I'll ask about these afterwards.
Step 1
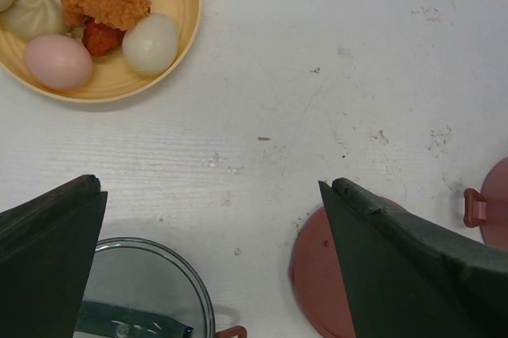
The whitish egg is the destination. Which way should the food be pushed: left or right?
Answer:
Right
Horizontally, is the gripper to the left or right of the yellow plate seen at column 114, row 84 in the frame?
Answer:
Right
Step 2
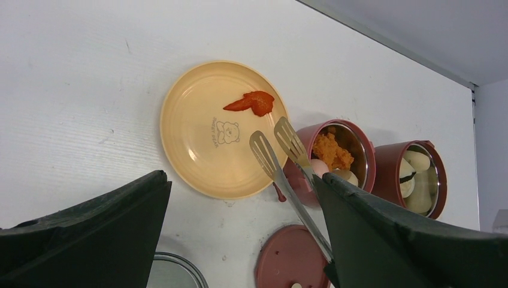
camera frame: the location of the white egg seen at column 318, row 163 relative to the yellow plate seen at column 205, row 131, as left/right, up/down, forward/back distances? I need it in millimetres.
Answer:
173 mm to the right; 48 mm down; 41 mm forward
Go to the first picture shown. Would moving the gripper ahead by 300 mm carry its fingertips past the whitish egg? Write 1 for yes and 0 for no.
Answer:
1
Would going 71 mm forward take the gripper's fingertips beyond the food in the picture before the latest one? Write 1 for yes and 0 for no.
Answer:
0
